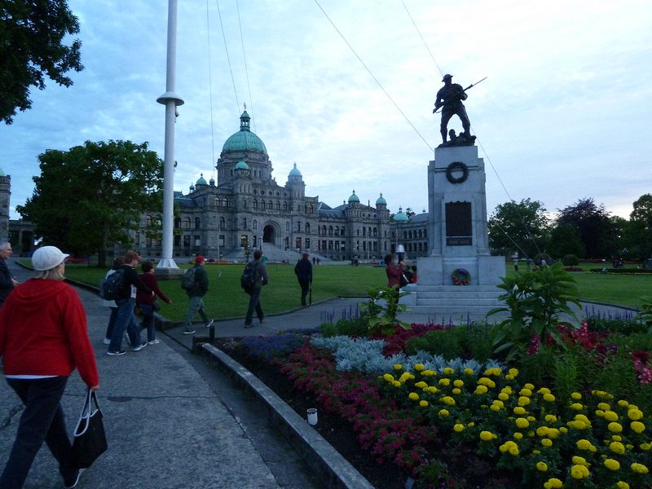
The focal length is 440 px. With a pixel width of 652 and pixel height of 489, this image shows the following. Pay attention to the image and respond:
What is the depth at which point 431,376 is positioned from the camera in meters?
5.38

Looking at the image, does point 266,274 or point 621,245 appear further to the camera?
point 621,245

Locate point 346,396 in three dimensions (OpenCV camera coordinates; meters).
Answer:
(0.25, 1.80, 5.26)

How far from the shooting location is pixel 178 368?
798 centimetres

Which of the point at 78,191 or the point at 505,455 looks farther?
the point at 78,191

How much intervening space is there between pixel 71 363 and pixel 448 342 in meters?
4.75

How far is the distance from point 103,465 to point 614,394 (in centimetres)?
510

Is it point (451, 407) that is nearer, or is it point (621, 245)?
point (451, 407)

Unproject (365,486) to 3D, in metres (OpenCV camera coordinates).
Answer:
(0.32, 1.95, 3.57)

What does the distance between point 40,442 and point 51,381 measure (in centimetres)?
47

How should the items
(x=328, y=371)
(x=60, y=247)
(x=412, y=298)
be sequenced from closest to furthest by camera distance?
(x=328, y=371) < (x=412, y=298) < (x=60, y=247)

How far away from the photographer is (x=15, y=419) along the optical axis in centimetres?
531

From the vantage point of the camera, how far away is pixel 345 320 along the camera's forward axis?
8.91 m

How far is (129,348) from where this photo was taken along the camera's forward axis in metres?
9.49

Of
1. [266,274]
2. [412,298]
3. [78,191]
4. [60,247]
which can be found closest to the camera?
[266,274]

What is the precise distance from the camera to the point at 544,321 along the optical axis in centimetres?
578

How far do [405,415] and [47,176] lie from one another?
38318 mm

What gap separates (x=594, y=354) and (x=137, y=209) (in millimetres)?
36775

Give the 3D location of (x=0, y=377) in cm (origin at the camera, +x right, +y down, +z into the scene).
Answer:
(-516, 211, 704)

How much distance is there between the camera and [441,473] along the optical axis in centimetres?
353

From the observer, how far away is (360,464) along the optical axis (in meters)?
4.12

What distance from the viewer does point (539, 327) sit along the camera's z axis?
5.65 meters

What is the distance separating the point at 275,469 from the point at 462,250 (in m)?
13.0
